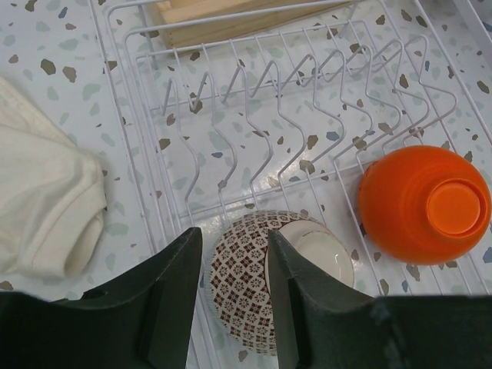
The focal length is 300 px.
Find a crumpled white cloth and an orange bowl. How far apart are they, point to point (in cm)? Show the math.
Crumpled white cloth: pixel (46, 196), depth ≈ 24.4 cm
Orange bowl: pixel (424, 203), depth ≈ 23.3 cm
Gap across the image ≈ 30.4 cm
Depth gap = 24.4 - 23.3 = 1.1 cm
Distance = sqrt(gap across the image^2 + depth gap^2) = sqrt(30.4^2 + 1.1^2) = 30.4 cm
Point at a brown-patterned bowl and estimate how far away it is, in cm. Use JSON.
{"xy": [246, 285], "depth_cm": 19.6}
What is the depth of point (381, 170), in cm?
27.0
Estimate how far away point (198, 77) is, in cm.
33.3
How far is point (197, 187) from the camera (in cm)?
30.1
